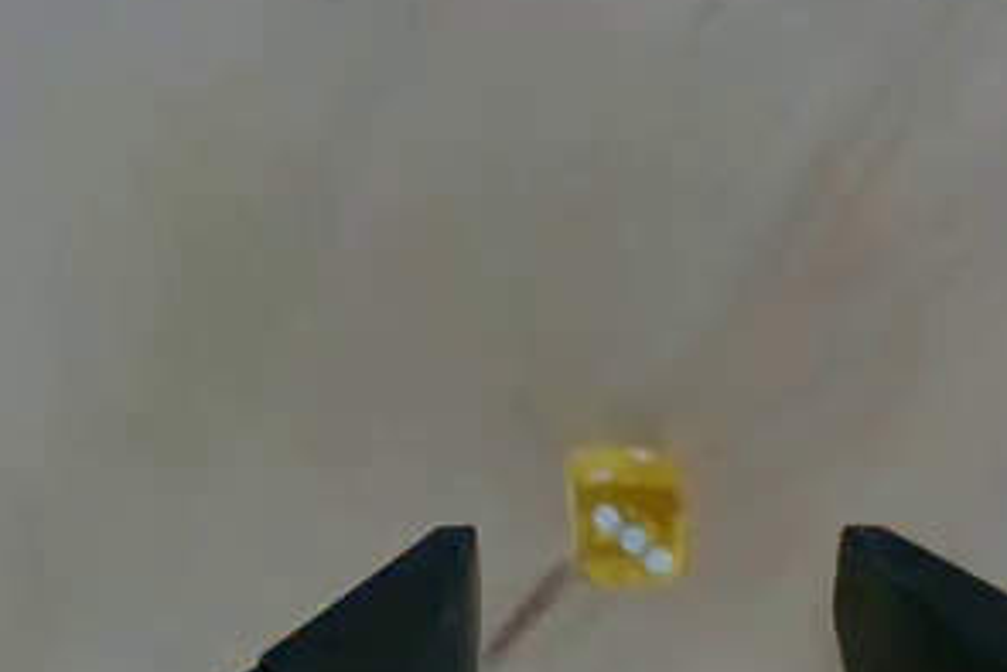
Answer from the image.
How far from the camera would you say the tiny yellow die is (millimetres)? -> 154mm
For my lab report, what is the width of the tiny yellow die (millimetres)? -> 16mm
